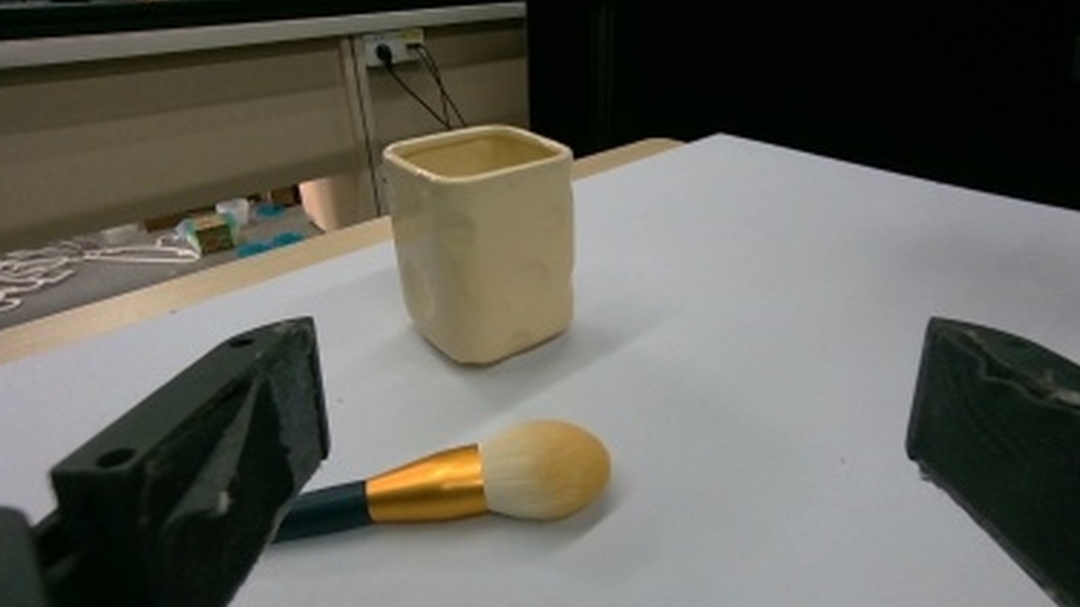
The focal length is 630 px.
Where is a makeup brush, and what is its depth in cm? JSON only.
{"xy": [531, 476], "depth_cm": 23.5}
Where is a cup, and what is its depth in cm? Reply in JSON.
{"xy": [479, 176], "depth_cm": 28.0}
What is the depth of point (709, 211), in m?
0.54
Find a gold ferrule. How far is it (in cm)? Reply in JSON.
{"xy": [430, 490], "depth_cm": 23.8}
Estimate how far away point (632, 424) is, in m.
0.29
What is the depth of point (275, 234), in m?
1.97
